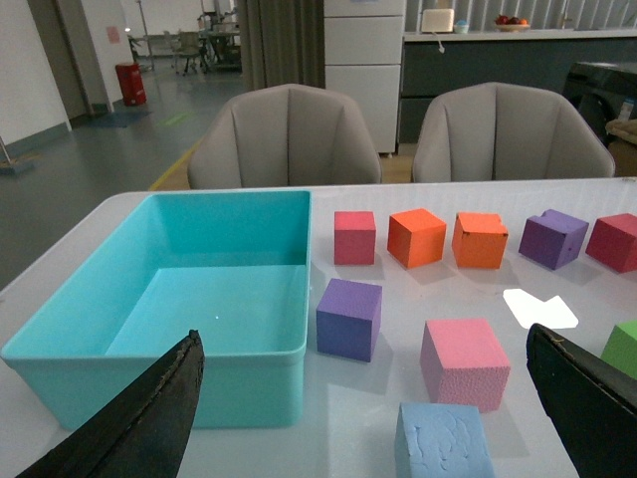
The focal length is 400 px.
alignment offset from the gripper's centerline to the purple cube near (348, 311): right by 2 centimetres, then down by 19 centimetres
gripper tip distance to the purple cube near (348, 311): 30 centimetres
